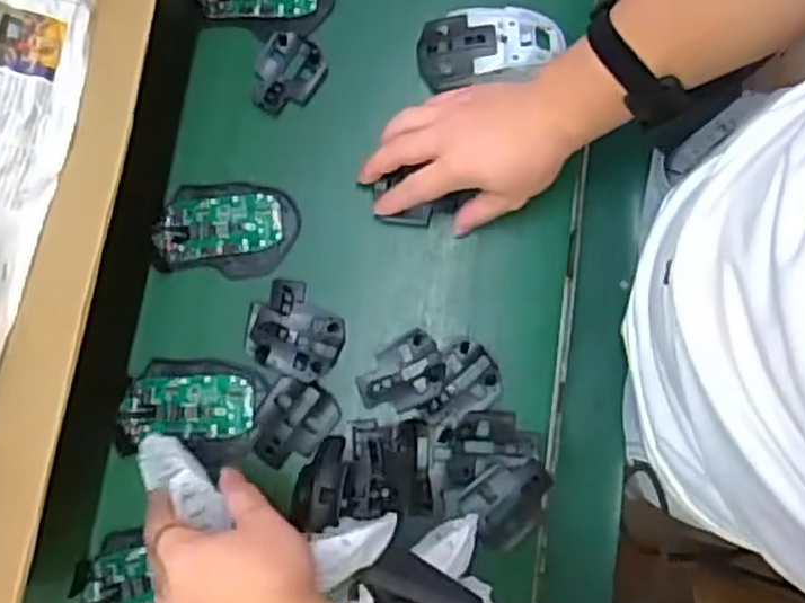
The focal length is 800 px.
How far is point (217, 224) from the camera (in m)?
0.611
